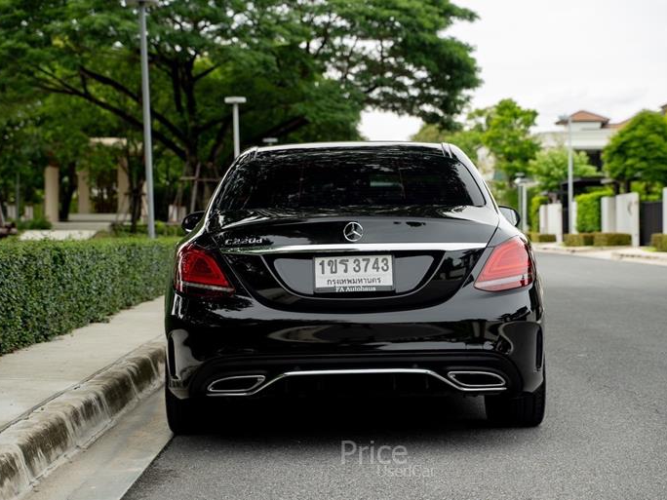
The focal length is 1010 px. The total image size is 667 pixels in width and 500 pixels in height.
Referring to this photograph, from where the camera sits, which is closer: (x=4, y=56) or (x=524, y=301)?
(x=524, y=301)

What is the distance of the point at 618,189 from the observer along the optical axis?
4943 cm

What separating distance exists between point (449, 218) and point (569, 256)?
1265 inches

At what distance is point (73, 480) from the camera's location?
14.6 feet

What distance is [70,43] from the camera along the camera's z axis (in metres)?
30.1

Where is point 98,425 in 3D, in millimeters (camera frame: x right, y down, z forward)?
(-1299, 972, 5605)

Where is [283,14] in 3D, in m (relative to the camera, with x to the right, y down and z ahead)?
(-1.53, -7.17, 30.69)

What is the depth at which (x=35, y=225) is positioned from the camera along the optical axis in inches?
1790

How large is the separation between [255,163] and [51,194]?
50605mm

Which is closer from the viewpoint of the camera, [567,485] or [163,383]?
[567,485]

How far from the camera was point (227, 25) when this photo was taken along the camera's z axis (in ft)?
95.7

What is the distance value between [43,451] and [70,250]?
15.3 ft

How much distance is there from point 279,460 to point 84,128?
38.2 m

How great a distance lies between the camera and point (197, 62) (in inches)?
1606

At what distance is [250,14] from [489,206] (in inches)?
1013

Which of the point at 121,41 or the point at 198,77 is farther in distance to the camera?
the point at 198,77

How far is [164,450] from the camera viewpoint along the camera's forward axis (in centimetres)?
501

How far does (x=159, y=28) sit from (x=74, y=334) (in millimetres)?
19905

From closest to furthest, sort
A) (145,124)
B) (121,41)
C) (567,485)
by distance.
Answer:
1. (567,485)
2. (145,124)
3. (121,41)

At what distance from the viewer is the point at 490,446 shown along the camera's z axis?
493 centimetres

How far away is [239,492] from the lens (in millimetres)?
4177

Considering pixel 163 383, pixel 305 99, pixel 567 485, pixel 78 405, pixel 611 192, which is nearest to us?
pixel 567 485

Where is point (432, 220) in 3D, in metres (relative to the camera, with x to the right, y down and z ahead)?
(0.46, -0.14, 4.71)
